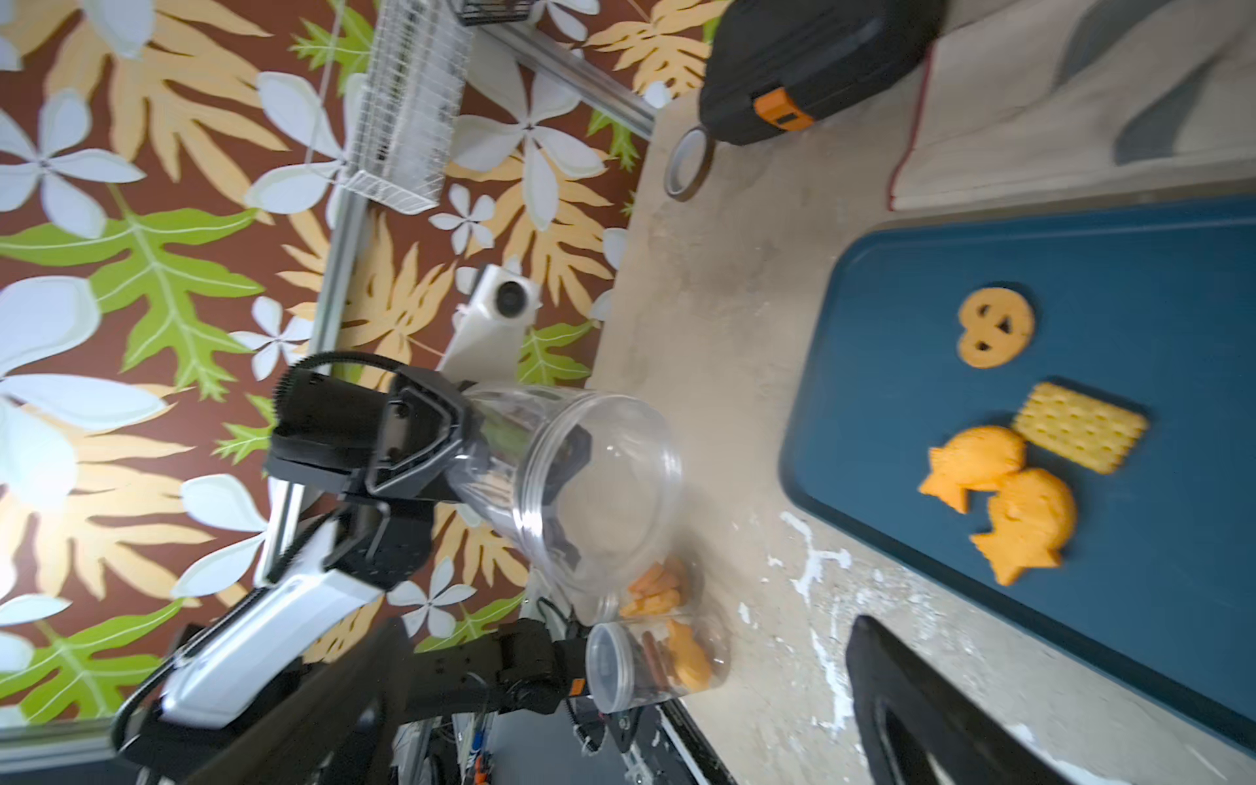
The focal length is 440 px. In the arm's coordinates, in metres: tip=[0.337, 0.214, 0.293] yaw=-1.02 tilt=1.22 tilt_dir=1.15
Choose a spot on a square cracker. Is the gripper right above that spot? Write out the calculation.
Square cracker: pixel (1081, 426)
Spot straight below the gripper: (1068, 622)
Gap right in the image ≈ 0.036 m
Gap up in the image ≈ 0.091 m
Image right, in the arm's axes = (cos(yaw), sin(yaw)) = (cos(-1.02), sin(-1.02)) = (0.523, -0.852)
Image up, in the arm's axes = (-sin(yaw), cos(yaw)) = (0.852, 0.523)
Move = gap right · image right + gap up · image up = 0.036 · (0.523, -0.852) + 0.091 · (0.852, 0.523) = (0.096, 0.017) m
Target = tip + move = (0.337, 0.214) + (0.096, 0.017) = (0.433, 0.231) m
Length of the move = √(0.096² + 0.017²) = 0.097 m
Lined up (within 0.02 m)? 0.097 ≥ 0.02, so no
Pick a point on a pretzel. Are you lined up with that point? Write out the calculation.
Pretzel: pixel (995, 325)
Spot straight below the gripper: (1068, 622)
Gap right in the image ≈ 0.017 m (as if seen from straight overhead; perspective puts the point's pixel left of the landing spot)
Gap up in the image ≈ 0.159 m
Image right, in the arm's axes = (cos(yaw), sin(yaw)) = (cos(-1.02), sin(-1.02)) = (0.523, -0.852)
Image up, in the arm's axes = (-sin(yaw), cos(yaw)) = (0.852, 0.523)
Move = gap right · image right + gap up · image up = 0.017 · (0.523, -0.852) + 0.159 · (0.852, 0.523) = (0.144, 0.069) m
Target = tip + move = (0.337, 0.214) + (0.144, 0.069) = (0.481, 0.283) m
Length of the move = √(0.144² + 0.069²) = 0.160 m
Lined up (within 0.02 m)? 0.160 ≥ 0.02, so no
